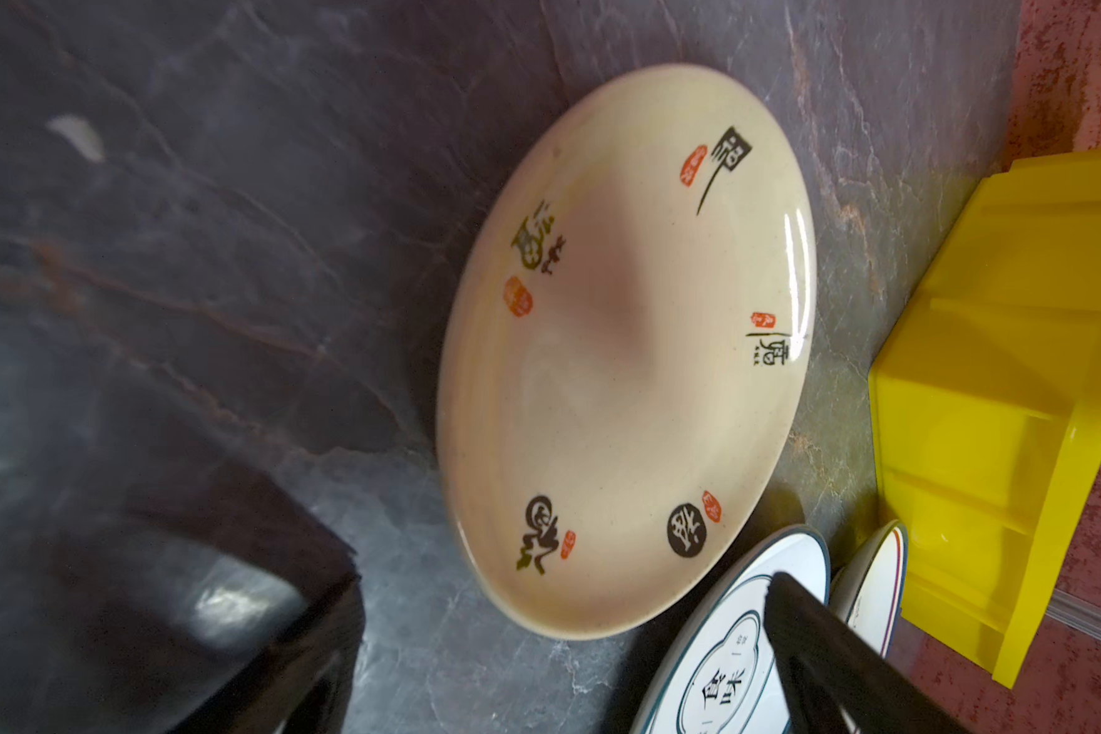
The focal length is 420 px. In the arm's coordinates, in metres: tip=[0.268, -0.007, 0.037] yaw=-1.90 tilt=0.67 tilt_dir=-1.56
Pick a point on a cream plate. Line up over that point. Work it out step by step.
Cream plate: pixel (629, 338)
Going straight down, the gripper lands at: (524, 563)
Offset right in the image ≈ 0.042 m
Offset up in the image ≈ 0.046 m
Image right, in the arm's axes = (cos(yaw), sin(yaw)) = (cos(-1.90), sin(-1.90)) = (-0.323, -0.946)
Image up, in the arm's axes = (-sin(yaw), cos(yaw)) = (0.946, -0.323)
Move = offset right · image right + offset up · image up = 0.042 · (-0.323, -0.946) + 0.046 · (0.946, -0.323) = (0.030, -0.055) m
Target = tip + move = (0.268, -0.007) + (0.030, -0.055) = (0.298, -0.062) m
Distance to move = √(0.030² + (-0.055)²) = 0.063 m
Lined up before moving (within 0.02 m)? 0.063 ≥ 0.02, so no
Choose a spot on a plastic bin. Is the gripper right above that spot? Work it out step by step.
Plastic bin: pixel (1001, 372)
Going straight down, the gripper lands at: (524, 563)
Offset right in the image ≈ 0.269 m
Offset up in the image ≈ 0.008 m
Image right, in the arm's axes = (cos(yaw), sin(yaw)) = (cos(-1.90), sin(-1.90)) = (-0.323, -0.946)
Image up, in the arm's axes = (-sin(yaw), cos(yaw)) = (0.946, -0.323)
Move = offset right · image right + offset up · image up = 0.269 · (-0.323, -0.946) + 0.008 · (0.946, -0.323) = (-0.079, -0.257) m
Target = tip + move = (0.268, -0.007) + (-0.079, -0.257) = (0.189, -0.264) m
Distance to move = √((-0.079)² + (-0.257)²) = 0.269 m
Lined up (within 0.02 m)? 0.269 ≥ 0.02, so no
